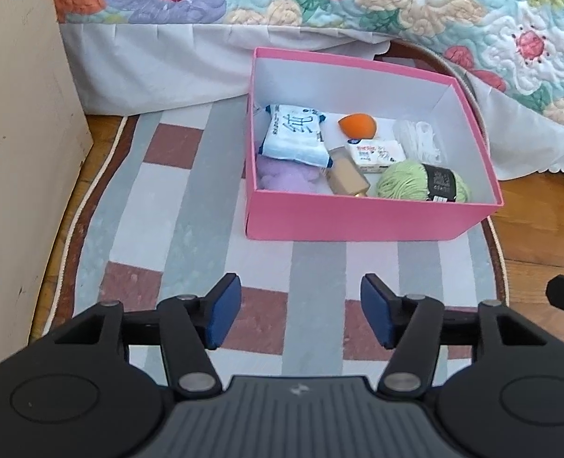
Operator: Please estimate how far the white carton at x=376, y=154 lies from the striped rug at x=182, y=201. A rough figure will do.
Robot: 10 in
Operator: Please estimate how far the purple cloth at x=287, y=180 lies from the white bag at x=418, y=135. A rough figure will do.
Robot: 9 in
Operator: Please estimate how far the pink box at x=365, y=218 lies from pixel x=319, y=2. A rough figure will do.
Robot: 12 in
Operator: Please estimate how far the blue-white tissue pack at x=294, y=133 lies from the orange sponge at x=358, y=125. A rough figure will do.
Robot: 4 in
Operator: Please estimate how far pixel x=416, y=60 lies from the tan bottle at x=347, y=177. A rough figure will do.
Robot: 9 in
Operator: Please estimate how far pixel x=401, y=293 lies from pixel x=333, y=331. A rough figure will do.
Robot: 4 in
